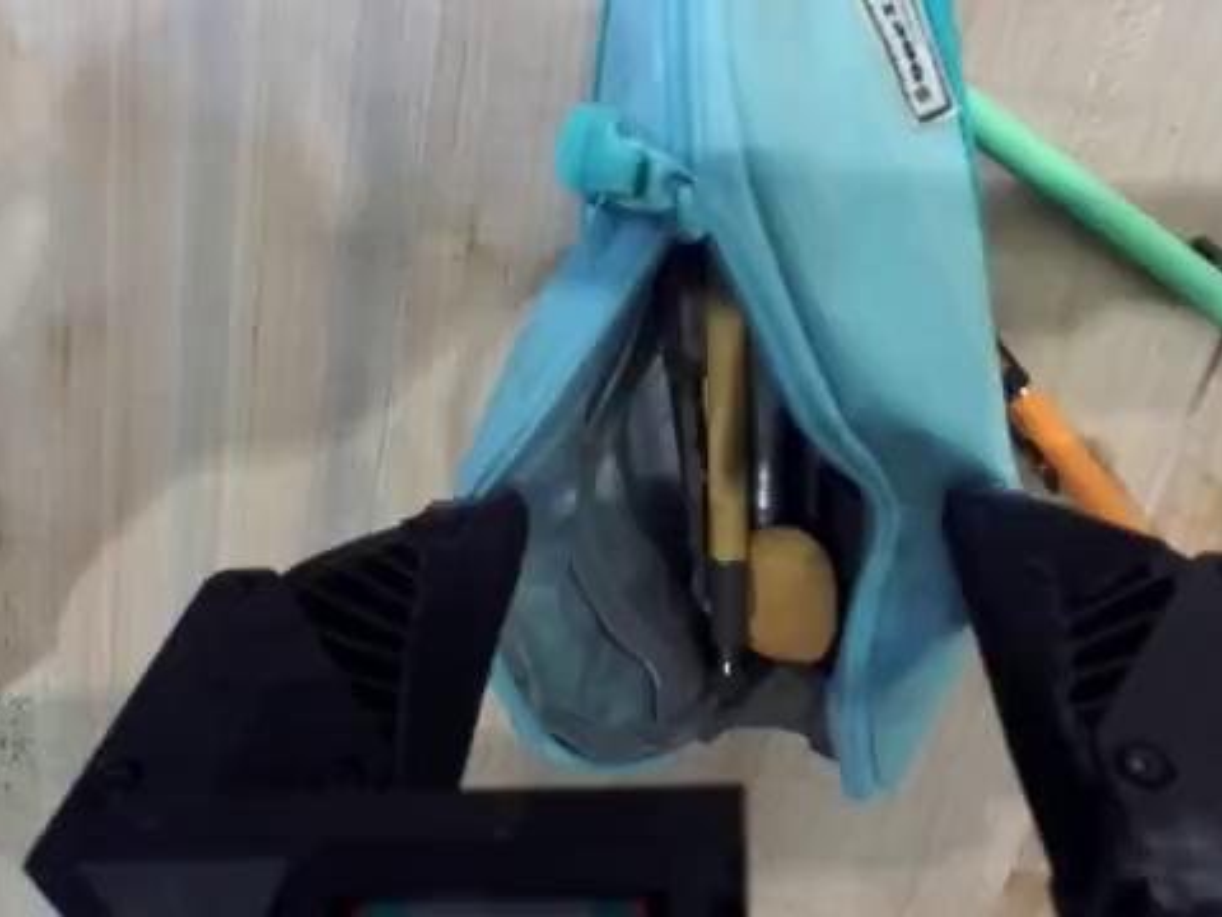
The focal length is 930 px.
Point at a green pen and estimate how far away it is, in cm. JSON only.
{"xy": [1195, 268], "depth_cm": 24.1}
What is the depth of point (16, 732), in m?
0.343
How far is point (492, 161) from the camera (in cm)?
26.1
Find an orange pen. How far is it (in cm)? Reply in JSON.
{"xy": [1093, 487], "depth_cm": 26.1}
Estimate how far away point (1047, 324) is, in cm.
25.7
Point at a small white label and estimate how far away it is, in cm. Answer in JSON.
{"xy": [917, 49], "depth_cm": 20.4}
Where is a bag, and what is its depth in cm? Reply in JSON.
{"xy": [765, 149], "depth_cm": 19.4}
